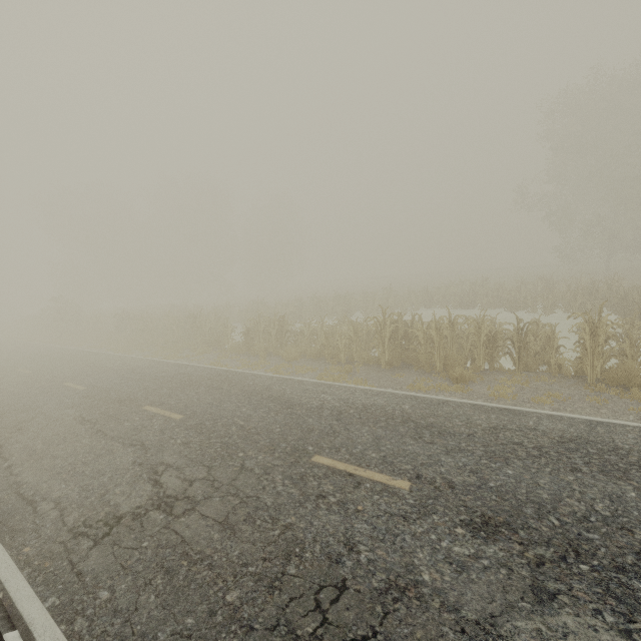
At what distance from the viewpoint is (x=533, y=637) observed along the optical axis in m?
2.81

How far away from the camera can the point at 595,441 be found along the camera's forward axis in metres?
5.54

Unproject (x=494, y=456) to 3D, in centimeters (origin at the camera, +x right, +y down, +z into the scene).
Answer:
(289, 226, 533)

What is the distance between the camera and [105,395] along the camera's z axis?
10.4 meters

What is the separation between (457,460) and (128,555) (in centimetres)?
496

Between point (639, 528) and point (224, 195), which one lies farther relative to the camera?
point (224, 195)

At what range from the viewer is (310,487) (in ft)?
16.5

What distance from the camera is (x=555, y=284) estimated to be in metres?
21.0

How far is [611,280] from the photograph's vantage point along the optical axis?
60.0 feet

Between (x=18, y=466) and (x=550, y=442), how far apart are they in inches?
411

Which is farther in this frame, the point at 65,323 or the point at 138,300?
the point at 138,300

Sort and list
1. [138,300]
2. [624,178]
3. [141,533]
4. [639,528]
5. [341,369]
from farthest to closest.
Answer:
[138,300], [624,178], [341,369], [141,533], [639,528]

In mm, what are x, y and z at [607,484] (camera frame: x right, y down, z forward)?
(4001, 2283, 4469)

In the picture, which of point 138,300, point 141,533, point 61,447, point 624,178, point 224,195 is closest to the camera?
point 141,533

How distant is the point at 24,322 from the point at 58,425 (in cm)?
3354

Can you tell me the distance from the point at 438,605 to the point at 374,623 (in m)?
0.66

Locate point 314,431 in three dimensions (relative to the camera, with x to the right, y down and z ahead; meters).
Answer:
(-0.12, 2.33, 6.75)

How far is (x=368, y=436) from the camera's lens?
250 inches

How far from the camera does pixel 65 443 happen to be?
7445 mm

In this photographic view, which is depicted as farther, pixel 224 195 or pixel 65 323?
pixel 224 195
